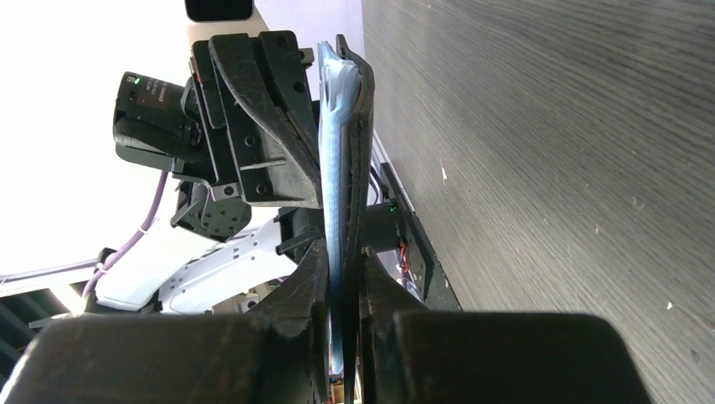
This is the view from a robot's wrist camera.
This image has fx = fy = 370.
Question: Give me the direct distance from the surface at (674, 108) to the surface at (29, 158). Spell it out.
Answer: eighty-three centimetres

Question: Between the surface at (632, 62) and the surface at (309, 183), which is nearer the lens?
Answer: the surface at (632, 62)

Question: Is the surface at (674, 108) in front of the surface at (29, 158), as seen from the camera?
Answer: yes

Question: Please report the distance between the lens and the surface at (89, 303). Spell it out.
Answer: forty-one centimetres

Question: how much behind the surface at (313, 321) is the surface at (589, 169)
Spell it out.
Answer: seven centimetres

Question: Checking: how far is the surface at (89, 303) from the surface at (632, 62)? Spell it out.
Answer: fifty-two centimetres

